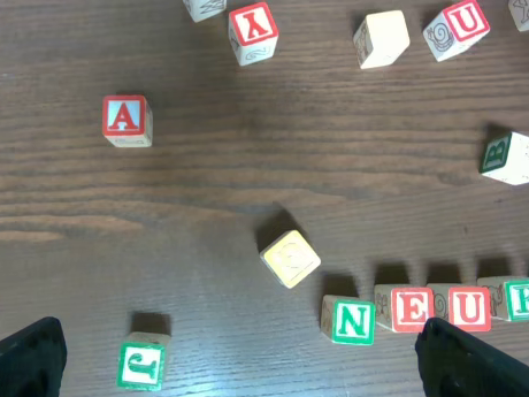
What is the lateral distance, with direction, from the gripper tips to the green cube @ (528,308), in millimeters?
203 millimeters to the right.

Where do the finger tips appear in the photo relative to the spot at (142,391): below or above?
Above.

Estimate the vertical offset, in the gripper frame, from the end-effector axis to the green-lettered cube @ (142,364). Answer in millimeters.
131 millimeters down.

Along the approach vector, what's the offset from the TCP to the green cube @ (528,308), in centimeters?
13.1 centimeters.

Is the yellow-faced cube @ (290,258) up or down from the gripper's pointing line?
Down.

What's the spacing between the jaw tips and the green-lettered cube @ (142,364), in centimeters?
18.0 centimeters.

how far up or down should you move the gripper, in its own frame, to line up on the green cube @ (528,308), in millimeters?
105 millimeters down.

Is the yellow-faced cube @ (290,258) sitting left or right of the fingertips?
Right.

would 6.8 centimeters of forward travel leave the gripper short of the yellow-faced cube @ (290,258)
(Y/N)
Y.

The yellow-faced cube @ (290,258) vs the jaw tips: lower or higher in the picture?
Higher.

